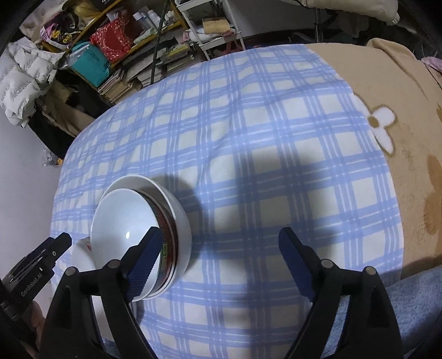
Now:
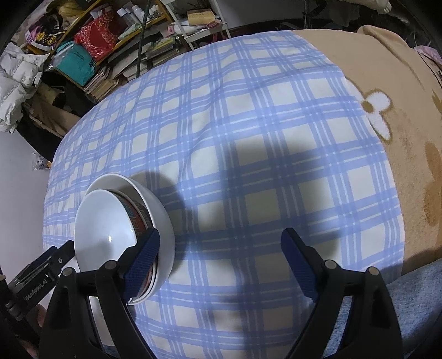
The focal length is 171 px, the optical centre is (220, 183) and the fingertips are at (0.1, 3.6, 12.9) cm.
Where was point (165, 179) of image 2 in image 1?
[184, 183]
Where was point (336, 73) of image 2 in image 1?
[345, 89]
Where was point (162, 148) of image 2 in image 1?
[181, 153]
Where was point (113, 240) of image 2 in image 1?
[130, 237]
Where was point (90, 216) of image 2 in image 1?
[110, 213]
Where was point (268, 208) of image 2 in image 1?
[279, 212]
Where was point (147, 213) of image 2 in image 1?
[170, 213]
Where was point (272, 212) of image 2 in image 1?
[283, 216]
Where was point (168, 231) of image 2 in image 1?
[187, 231]
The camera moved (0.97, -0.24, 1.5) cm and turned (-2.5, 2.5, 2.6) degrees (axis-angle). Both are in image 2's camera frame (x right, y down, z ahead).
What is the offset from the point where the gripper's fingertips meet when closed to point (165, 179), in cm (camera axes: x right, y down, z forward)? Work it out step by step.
Same point in image 1: (184, 183)
Lens distortion: too large to triangulate
Depth by eye ~ 19.1 cm
Right of the camera ~ -6.4 cm
Down from the camera ~ -0.4 cm
From the fingertips = (right, down, depth) - fingertips = (-6.4, -0.4, 19.1) - (0.1, 3.6, 12.9) = (-6.5, -4.0, 6.2) cm
Between the fingers? no
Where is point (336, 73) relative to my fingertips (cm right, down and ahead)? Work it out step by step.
Same point in image 1: (345, 89)
Lens distortion: too large to triangulate
Depth by eye ~ 14.2 cm
Right of the camera ~ 14.3 cm
Down from the camera ~ -13.6 cm
From the fingertips = (right, down, depth) - fingertips = (14.3, -13.6, 14.2) - (0.1, 3.6, 12.9) = (14.2, -17.2, 1.3) cm
Between the fingers? no
